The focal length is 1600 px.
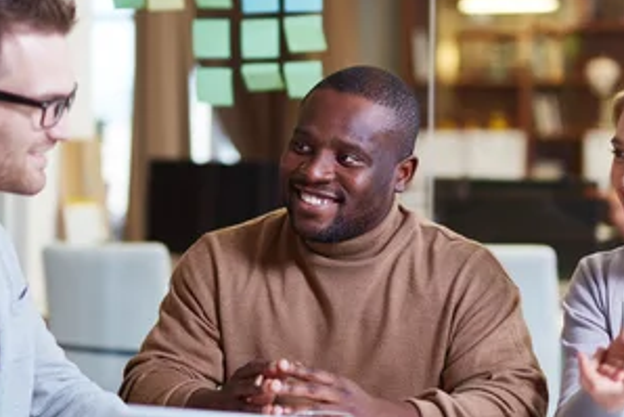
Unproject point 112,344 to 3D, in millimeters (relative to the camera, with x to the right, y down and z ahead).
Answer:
(-524, 357, 4219)

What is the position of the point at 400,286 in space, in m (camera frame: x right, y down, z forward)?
(0.14, 0.12, 2.56)

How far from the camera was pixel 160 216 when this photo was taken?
4356mm

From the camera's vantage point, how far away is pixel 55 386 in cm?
226

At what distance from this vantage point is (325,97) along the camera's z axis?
257cm

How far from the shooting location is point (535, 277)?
3.66 meters

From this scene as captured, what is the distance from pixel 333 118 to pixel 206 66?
172 centimetres

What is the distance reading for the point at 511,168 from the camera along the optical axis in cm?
412

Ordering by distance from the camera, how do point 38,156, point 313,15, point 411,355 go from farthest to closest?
1. point 313,15
2. point 411,355
3. point 38,156

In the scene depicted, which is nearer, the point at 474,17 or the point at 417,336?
the point at 417,336

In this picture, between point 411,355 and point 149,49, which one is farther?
point 149,49

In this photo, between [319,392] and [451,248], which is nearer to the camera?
[319,392]

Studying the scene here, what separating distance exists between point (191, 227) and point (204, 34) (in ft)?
1.70

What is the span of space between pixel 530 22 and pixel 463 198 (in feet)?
1.66

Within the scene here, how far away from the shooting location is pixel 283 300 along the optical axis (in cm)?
257

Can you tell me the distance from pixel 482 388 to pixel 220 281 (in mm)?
464

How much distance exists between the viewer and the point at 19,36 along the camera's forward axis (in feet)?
6.82

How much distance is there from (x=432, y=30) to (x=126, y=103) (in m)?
0.89

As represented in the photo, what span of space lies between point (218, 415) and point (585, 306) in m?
0.95

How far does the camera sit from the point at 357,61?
4.08 m

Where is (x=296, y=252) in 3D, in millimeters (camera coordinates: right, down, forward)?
(-25, 71, 2605)

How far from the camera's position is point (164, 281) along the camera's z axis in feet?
13.7

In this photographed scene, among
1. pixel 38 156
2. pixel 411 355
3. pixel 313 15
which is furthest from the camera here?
pixel 313 15
